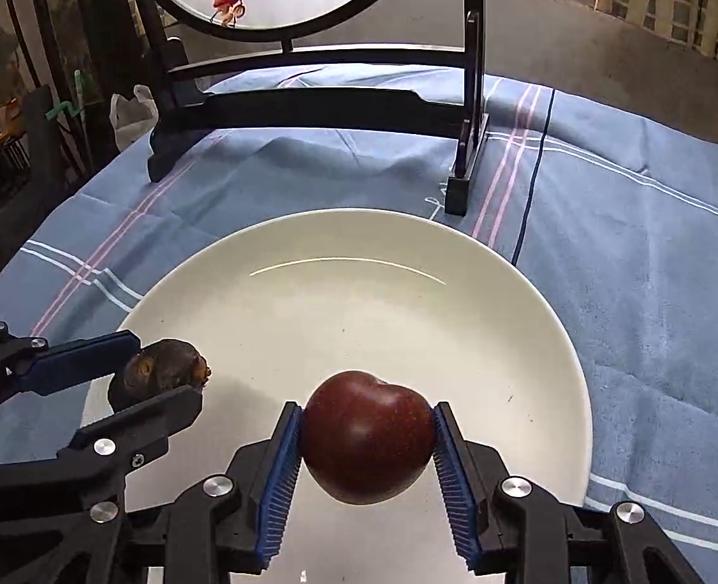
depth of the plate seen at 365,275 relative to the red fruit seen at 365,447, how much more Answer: about 13.7 centimetres
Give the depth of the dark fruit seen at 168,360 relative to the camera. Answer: about 14.2 centimetres
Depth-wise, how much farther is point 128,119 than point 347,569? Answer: about 85.8 centimetres
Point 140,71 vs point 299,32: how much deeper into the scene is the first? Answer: about 87.3 centimetres
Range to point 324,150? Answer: about 37.0 centimetres
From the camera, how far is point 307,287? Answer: about 24.0 centimetres
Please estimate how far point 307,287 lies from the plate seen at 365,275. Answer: about 3.7 centimetres
